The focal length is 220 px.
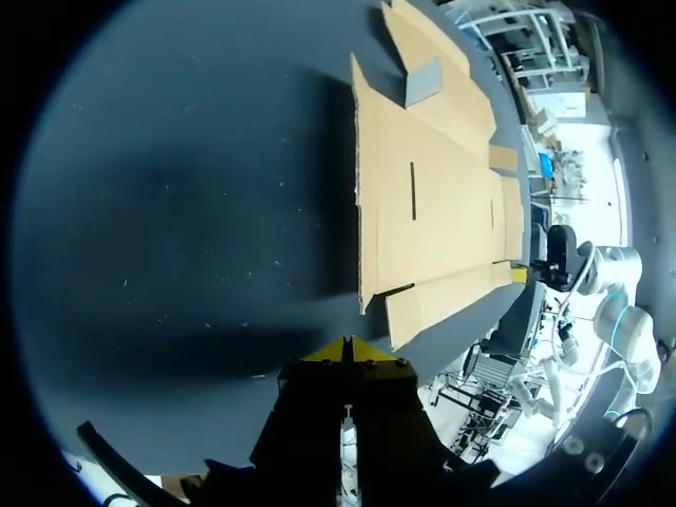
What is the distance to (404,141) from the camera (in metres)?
0.143

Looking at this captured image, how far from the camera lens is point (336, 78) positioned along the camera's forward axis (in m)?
0.105

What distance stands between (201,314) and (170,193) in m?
0.053

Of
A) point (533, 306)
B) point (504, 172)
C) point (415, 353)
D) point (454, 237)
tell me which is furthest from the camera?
point (533, 306)

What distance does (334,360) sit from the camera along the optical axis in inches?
3.41

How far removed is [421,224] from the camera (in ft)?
0.533

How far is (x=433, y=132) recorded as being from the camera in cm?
16.6

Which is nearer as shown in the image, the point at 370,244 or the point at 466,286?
the point at 370,244

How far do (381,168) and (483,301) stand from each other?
250 mm

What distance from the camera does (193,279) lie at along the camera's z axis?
0.077 meters

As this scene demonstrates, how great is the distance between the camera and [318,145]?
10.5cm

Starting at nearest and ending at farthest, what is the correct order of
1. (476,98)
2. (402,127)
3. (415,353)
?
(402,127) < (415,353) < (476,98)

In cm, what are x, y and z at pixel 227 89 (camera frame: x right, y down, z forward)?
(-5.8, -8.3, 7.1)

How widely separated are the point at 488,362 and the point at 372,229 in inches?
81.23

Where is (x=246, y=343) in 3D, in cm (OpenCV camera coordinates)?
(-4.8, 3.9, 9.3)

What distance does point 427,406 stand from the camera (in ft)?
6.000

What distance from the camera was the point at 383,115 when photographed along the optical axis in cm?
12.8

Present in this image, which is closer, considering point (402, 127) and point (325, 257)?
point (325, 257)

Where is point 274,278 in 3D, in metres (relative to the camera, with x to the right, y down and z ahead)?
(-0.034, 0.008, 0.100)

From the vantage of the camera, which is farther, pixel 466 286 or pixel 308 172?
pixel 466 286

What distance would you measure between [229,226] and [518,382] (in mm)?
2067

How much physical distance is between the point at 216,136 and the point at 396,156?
0.113m

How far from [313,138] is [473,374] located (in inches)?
82.36
